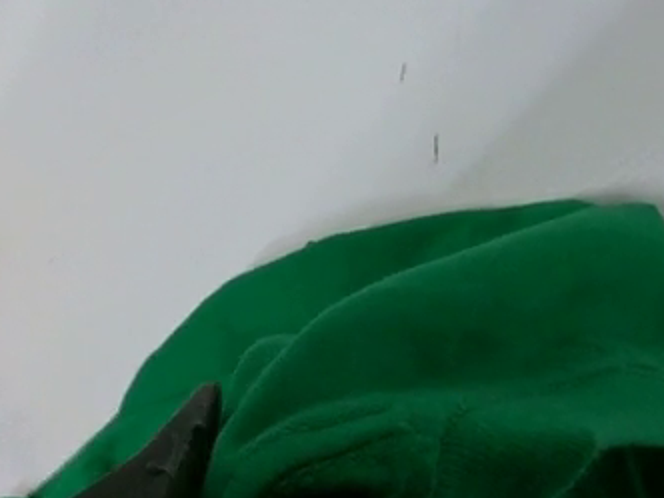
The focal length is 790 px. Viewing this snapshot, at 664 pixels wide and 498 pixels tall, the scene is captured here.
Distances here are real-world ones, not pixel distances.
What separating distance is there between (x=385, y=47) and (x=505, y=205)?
9.1 centimetres

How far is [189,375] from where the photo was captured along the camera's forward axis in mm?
378

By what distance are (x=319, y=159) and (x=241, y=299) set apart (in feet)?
0.241

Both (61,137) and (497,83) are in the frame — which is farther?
(61,137)

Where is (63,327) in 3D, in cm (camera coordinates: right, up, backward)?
(-18.0, -5.2, -50.9)

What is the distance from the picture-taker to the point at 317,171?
1.192 feet

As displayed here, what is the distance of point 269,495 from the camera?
0.309ft

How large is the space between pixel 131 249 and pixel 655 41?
30.3 centimetres

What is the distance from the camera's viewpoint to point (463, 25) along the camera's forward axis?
1.038 ft

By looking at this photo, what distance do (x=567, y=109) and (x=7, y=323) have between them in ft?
1.437

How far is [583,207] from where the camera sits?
274 mm

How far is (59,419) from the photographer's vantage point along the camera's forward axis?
0.511m

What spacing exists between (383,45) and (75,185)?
251mm

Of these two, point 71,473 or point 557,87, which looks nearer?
point 557,87

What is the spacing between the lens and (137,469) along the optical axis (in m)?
0.100

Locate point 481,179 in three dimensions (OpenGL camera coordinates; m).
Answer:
(0.056, 0.026, -0.307)

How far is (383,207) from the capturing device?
0.338 meters

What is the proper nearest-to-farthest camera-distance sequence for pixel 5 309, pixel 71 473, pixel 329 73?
pixel 329 73
pixel 71 473
pixel 5 309

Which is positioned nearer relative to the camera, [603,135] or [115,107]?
[603,135]

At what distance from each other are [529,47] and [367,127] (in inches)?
3.04

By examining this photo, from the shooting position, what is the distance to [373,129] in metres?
0.344

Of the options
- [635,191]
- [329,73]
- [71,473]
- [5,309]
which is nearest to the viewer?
[635,191]

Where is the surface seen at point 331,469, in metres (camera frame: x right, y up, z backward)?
(0.000, -0.028, -0.097)
